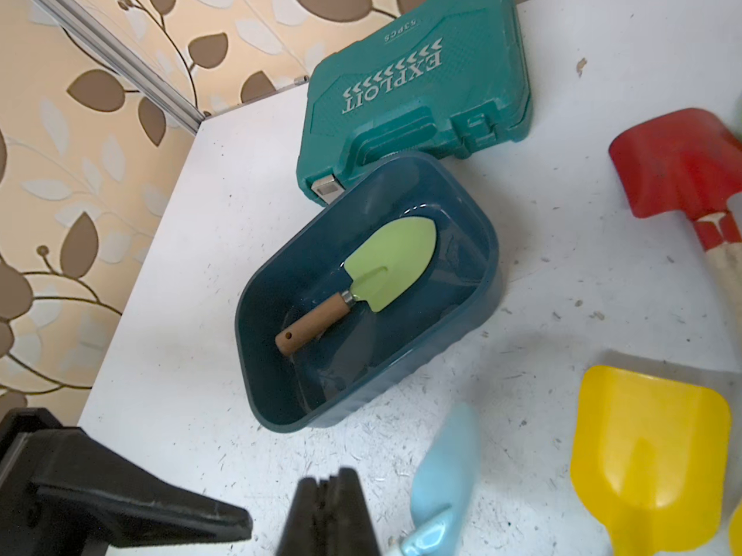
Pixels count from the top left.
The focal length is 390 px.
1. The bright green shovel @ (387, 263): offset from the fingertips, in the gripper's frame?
Right 63 mm / down 74 mm / forward 283 mm.
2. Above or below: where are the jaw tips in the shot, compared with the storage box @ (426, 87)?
Below.
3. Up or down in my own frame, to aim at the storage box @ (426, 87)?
Up.
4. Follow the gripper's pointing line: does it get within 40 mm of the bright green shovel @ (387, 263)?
Nope.
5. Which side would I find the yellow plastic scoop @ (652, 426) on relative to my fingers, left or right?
Right.
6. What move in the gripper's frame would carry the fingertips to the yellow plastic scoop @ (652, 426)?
Right 187 mm / down 84 mm / forward 102 mm.
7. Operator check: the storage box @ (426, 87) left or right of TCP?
Right.
